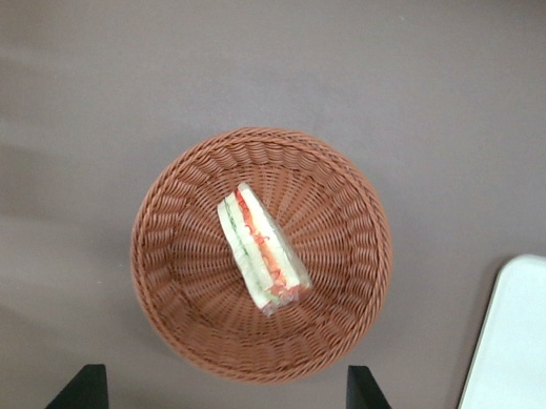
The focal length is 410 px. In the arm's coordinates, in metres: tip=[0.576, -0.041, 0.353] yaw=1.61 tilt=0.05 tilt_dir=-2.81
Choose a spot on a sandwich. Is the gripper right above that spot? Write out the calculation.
Sandwich: at (260, 247)
Where the gripper would land: (250, 265)
Offset right in the picture ≈ 0.009 m
Offset up in the picture ≈ 0.017 m
Picture right, in the arm's axes = (cos(yaw), sin(yaw)) = (cos(1.61), sin(1.61)) = (-0.039, 0.999)
Picture up, in the arm's axes = (-sin(yaw), cos(yaw)) = (-0.999, -0.039)
Move = offset right × picture right + offset up × picture up = 0.009 × (-0.039, 0.999) + 0.017 × (-0.999, -0.039) = (-0.017, 0.008) m
New position = tip + move = (0.576, -0.041) + (-0.017, 0.008) = (0.559, -0.033) m
Distance to move = √((-0.017)² + 0.008²) = 0.019 m
Lined up (within 0.02 m)? 0.019 < 0.02, so yes
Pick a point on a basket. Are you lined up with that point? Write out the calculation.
Basket: at (161, 300)
Where the gripper would land: (250, 265)
Offset right in the picture ≈ -0.109 m
Offset up in the picture ≈ -0.053 m
Picture right, in the arm's axes = (cos(yaw), sin(yaw)) = (cos(1.61), sin(1.61)) = (-0.039, 0.999)
Picture up, in the arm's axes = (-sin(yaw), cos(yaw)) = (-0.999, -0.039)
Move = offset right × picture right + offset up × picture up = -0.109 × (-0.039, 0.999) + (-0.053) × (-0.999, -0.039) = (0.057, -0.107) m
New position = tip + move = (0.576, -0.041) + (0.057, -0.107) = (0.633, -0.148) m
Distance to move = √(0.057² + (-0.107)²) = 0.121 m
Lined up (within 0.02 m)? 0.121 ≥ 0.02, so no
